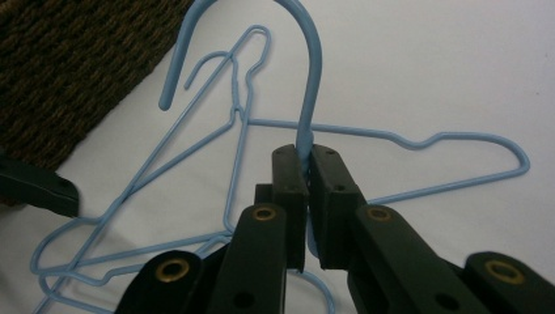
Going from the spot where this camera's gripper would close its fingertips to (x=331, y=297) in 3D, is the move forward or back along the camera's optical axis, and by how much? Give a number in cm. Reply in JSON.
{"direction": "forward", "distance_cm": 7.3}

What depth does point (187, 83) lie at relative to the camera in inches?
11.64

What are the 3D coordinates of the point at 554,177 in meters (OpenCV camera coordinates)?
(0.183, 0.014, 0.187)

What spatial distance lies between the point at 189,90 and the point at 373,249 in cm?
27.4

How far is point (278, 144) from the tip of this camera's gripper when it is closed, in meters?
0.133

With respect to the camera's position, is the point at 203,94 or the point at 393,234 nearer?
the point at 393,234

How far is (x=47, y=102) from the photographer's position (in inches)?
10.12

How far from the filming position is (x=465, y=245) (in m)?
0.181

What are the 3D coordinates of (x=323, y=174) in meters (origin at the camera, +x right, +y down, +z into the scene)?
(0.014, 0.005, 0.087)

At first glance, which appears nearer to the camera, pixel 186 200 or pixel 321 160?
pixel 321 160

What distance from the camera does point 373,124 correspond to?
232 mm

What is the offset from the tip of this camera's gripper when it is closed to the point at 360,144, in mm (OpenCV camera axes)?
(58, -16, 115)

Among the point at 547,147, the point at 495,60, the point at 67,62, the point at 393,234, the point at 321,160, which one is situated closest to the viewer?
the point at 393,234

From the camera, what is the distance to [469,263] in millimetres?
57

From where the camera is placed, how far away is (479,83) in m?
0.227

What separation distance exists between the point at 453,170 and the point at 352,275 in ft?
0.553

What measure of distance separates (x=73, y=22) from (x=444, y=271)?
31.8cm

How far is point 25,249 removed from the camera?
25.6cm

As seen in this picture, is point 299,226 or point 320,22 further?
point 320,22

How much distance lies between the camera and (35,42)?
233 mm

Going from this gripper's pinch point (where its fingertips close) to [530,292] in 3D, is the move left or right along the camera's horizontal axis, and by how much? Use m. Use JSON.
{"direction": "right", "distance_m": 0.036}

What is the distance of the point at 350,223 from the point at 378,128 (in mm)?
171

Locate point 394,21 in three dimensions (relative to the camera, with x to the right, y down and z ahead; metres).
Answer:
(0.114, -0.131, 0.274)

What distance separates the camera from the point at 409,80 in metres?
0.242

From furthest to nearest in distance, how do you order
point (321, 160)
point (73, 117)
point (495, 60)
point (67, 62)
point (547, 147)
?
point (73, 117) → point (67, 62) → point (495, 60) → point (547, 147) → point (321, 160)

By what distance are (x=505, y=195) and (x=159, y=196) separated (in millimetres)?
263

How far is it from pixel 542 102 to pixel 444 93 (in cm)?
6.5
